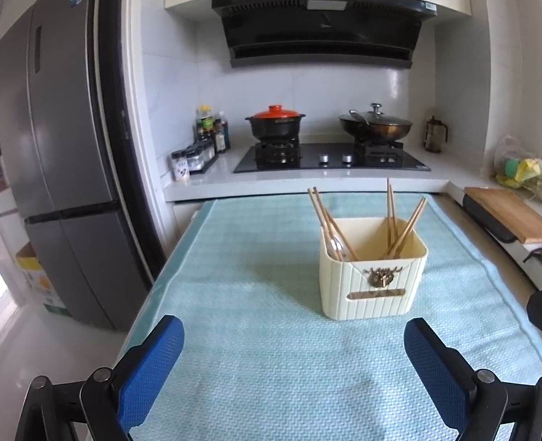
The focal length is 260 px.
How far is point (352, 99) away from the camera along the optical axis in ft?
3.993

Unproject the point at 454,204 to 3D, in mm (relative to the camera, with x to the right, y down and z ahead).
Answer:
(624, -70, 745)

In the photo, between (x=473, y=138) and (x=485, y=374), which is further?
(x=473, y=138)

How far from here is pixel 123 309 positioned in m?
1.147

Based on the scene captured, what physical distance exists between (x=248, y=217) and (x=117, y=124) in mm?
540

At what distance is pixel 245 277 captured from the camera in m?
0.529

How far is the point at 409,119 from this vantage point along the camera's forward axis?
3.996 feet

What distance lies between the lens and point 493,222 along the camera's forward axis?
0.526m

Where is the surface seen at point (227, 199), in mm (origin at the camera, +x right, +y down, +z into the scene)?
(-148, -74, 891)

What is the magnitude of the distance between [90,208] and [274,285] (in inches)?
33.97

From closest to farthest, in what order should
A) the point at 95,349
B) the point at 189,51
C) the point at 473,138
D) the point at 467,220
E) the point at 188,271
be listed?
the point at 188,271
the point at 467,220
the point at 473,138
the point at 189,51
the point at 95,349

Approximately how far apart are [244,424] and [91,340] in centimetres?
150.8

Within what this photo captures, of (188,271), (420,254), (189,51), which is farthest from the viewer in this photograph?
(189,51)

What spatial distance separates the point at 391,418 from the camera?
0.781 ft

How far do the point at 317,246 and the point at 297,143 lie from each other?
1.979ft

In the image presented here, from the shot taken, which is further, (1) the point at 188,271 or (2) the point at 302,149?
(2) the point at 302,149

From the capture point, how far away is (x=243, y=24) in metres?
0.916

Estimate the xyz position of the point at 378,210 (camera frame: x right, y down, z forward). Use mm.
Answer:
(313, -33, 732)

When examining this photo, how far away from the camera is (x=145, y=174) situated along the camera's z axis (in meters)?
0.802

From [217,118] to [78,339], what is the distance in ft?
5.158

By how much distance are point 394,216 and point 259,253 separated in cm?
30.7

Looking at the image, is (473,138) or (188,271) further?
(473,138)

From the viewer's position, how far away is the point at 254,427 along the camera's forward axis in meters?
0.258
